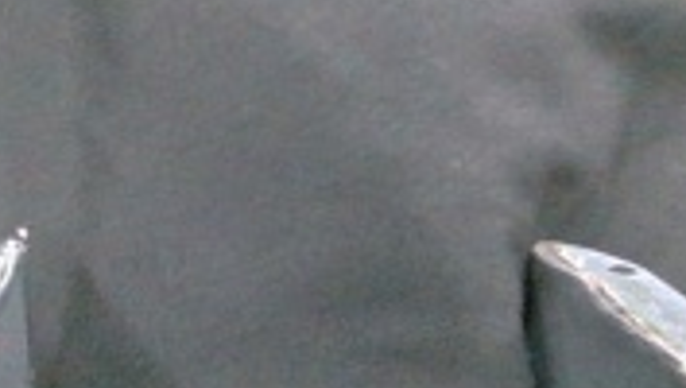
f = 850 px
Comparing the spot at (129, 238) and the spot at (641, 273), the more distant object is the spot at (129, 238).
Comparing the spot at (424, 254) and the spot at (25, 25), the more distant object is the spot at (25, 25).
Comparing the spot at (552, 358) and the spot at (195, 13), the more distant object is the spot at (195, 13).
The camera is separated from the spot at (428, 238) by 111 millimeters.
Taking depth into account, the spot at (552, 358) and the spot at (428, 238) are 22 millimeters apart.
